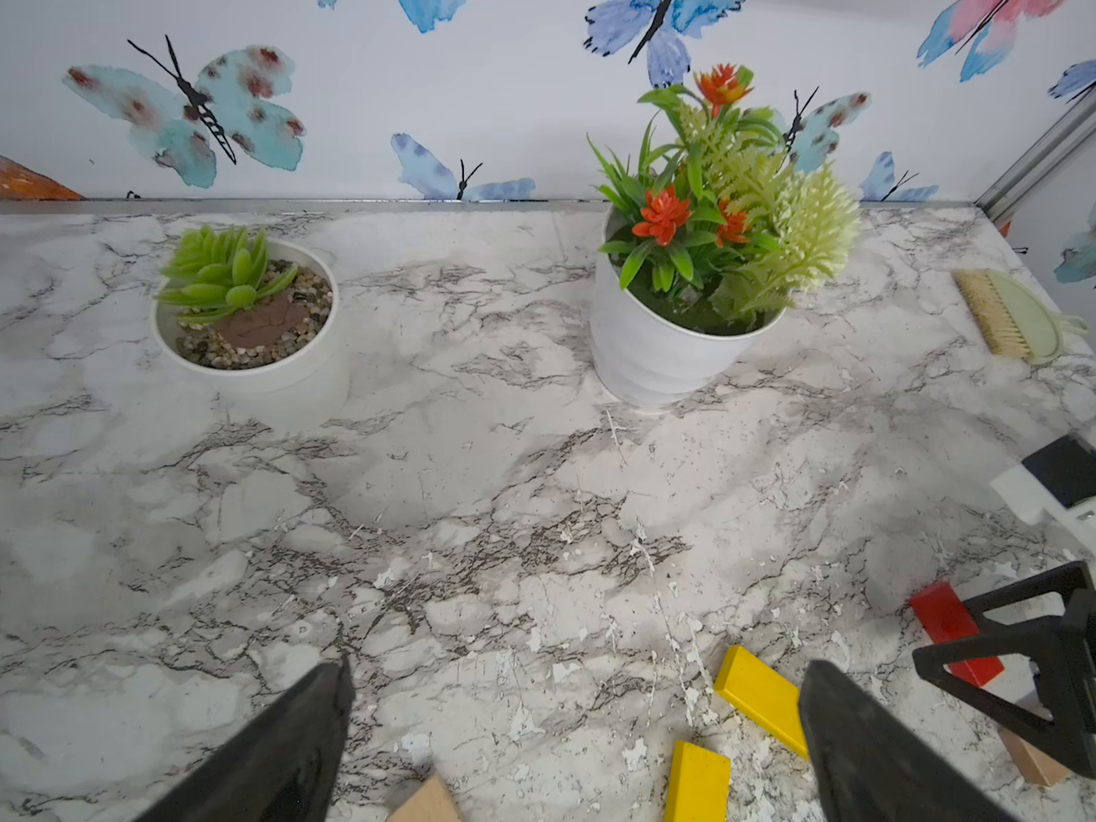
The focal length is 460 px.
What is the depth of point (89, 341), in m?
0.320
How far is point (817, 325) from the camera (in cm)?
45.7
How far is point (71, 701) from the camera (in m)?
0.238
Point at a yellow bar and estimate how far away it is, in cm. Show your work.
Location: (753, 686)
Edge pixels: (755, 721), (787, 680)
Apparent size = √((787 - 755)² + (721 - 680)²) = 52 px
True size ≈ 3.1 cm
Depth = focal length · true size / apparent size = 460 · 3.1 / 52 = 27.4 cm
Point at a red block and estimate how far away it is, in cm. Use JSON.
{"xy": [949, 623], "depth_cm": 30.9}
